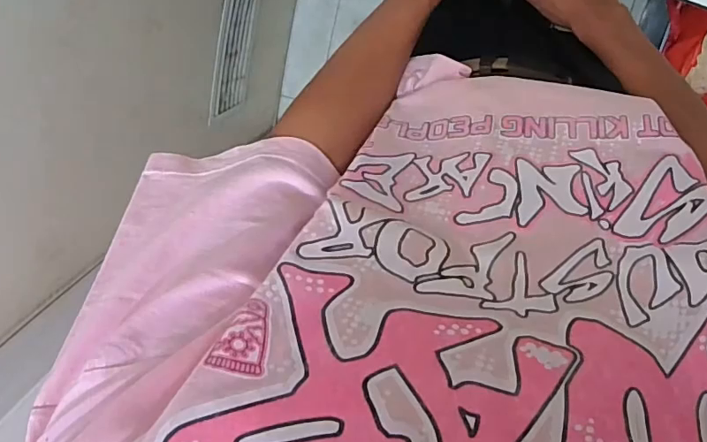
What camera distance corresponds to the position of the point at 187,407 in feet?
0.679

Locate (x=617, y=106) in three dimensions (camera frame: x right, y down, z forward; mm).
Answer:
(193, -79, 359)

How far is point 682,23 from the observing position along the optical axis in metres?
0.909

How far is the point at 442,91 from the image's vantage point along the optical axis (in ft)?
1.405

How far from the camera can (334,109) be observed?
41.2 cm

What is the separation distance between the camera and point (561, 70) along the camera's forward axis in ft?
1.438

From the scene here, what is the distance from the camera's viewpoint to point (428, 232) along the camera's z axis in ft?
1.051

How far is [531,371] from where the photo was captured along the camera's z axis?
0.235 m

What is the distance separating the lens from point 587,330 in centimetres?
25.8

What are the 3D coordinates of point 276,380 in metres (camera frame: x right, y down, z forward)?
(-0.033, 0.068, 0.222)

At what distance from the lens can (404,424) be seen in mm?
205

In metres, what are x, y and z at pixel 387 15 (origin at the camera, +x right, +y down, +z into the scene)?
(0.029, -0.182, 0.460)
